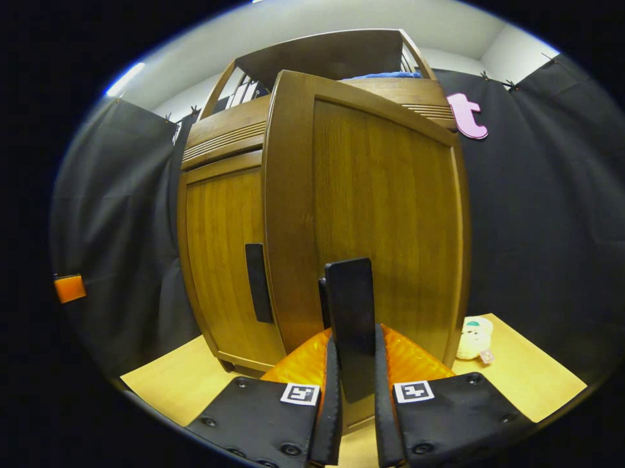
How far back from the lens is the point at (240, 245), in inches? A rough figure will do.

14

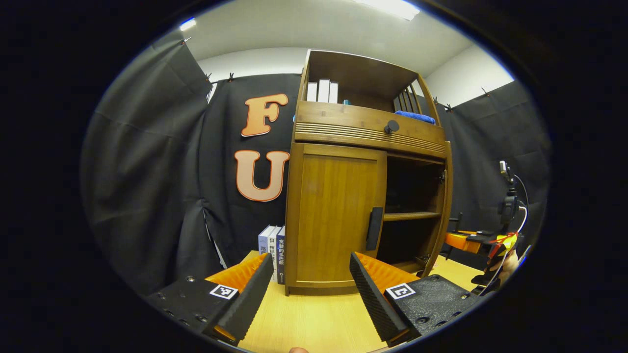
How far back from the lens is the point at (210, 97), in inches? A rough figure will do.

31

